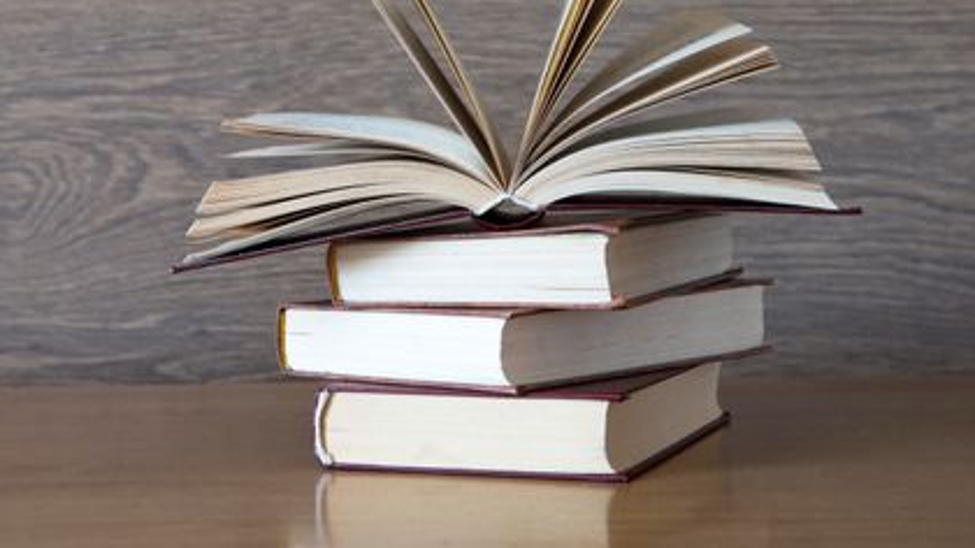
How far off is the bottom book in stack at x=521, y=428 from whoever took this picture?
1174 mm
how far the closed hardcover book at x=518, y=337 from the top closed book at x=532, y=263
33 mm
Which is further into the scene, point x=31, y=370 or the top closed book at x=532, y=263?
point x=31, y=370
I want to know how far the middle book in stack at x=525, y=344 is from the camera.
1168 mm
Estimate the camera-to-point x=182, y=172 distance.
1554 mm
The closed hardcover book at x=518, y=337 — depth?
1165 mm
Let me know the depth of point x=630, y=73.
1201 mm
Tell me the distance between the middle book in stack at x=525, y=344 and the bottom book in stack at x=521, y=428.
37 mm
